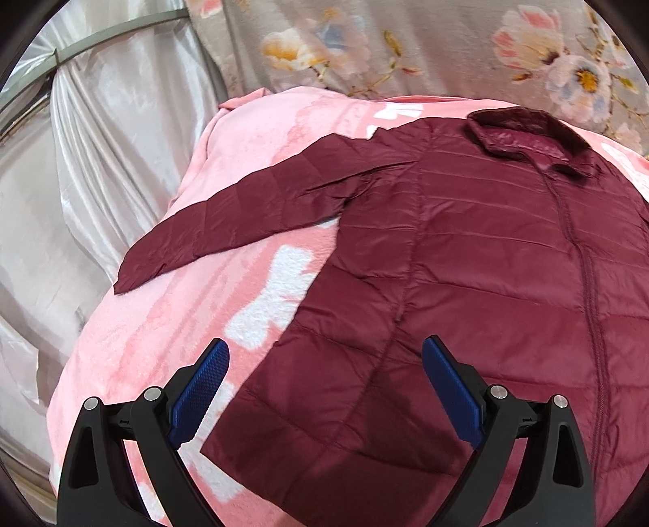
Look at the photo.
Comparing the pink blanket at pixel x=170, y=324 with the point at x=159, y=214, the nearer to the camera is the pink blanket at pixel x=170, y=324.
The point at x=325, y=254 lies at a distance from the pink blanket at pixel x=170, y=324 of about 17.9 cm.
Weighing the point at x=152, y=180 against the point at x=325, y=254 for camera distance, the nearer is the point at x=325, y=254.
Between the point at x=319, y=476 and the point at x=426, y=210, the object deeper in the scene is the point at x=426, y=210.
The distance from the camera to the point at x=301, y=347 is 16.1 cm.
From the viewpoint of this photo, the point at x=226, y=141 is 41.3 cm away.
